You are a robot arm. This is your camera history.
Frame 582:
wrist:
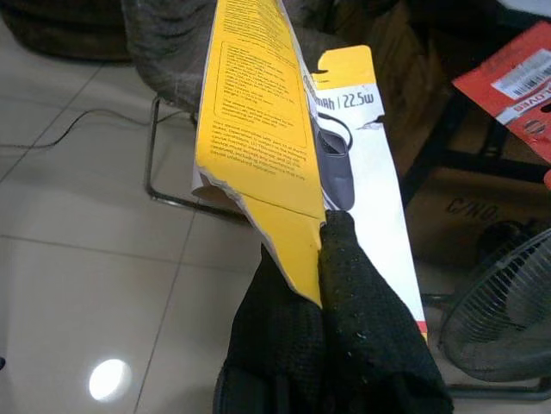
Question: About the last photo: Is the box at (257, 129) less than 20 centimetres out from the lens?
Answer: yes

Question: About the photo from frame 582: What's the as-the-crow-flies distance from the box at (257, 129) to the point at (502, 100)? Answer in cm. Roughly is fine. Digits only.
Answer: 16

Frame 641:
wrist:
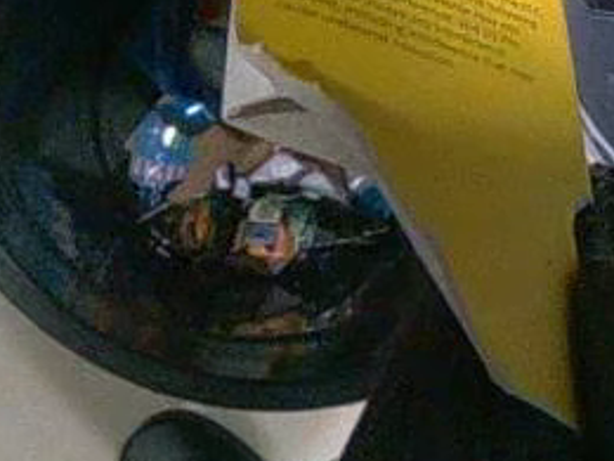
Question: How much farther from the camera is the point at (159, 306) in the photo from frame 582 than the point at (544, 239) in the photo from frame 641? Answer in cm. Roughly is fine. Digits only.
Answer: 75

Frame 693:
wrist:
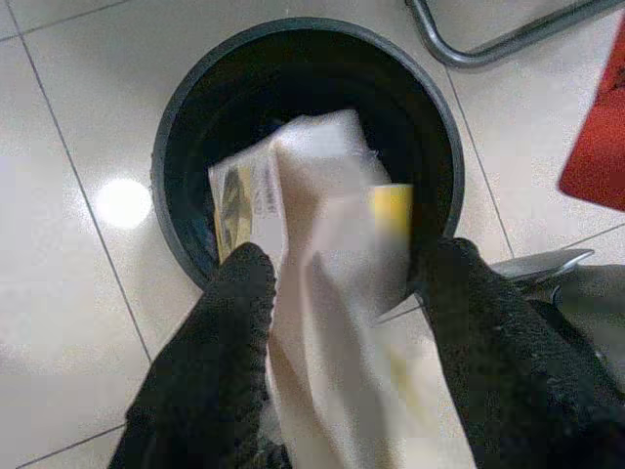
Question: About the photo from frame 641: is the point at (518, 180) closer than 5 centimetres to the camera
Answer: no

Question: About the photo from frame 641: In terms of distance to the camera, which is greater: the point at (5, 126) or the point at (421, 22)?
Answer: point at (5, 126)

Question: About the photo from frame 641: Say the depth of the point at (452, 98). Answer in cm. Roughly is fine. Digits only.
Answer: 9

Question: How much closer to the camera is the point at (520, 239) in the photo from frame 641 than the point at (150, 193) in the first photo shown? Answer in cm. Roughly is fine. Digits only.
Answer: 92

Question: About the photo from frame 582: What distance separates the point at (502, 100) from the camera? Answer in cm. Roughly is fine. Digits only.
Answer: 18

